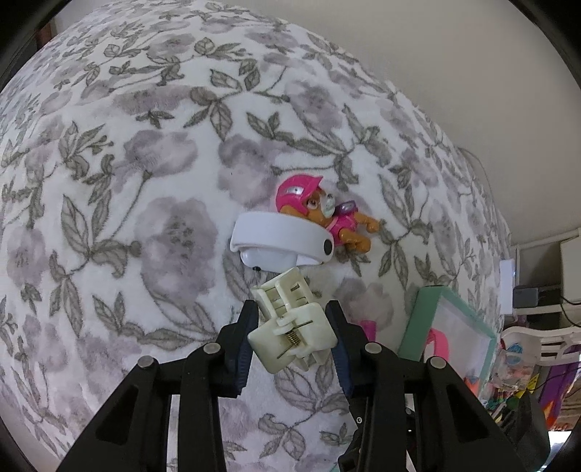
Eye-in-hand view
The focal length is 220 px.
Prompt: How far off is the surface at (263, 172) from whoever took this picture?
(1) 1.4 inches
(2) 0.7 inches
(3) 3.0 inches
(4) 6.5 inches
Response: (4)

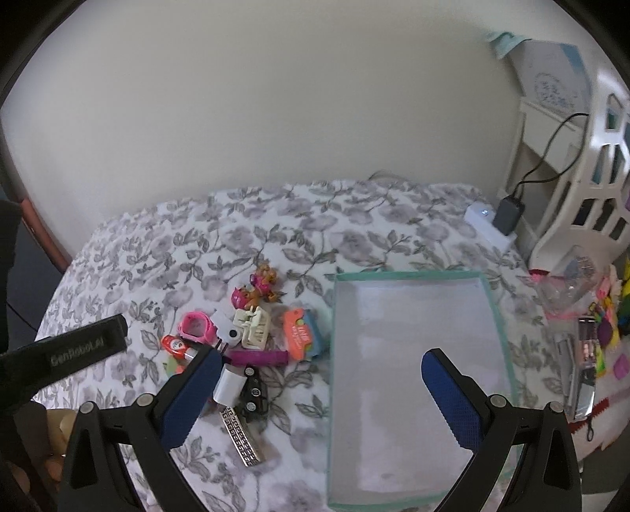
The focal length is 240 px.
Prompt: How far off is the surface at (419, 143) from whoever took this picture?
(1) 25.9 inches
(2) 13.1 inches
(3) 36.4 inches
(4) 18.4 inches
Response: (4)

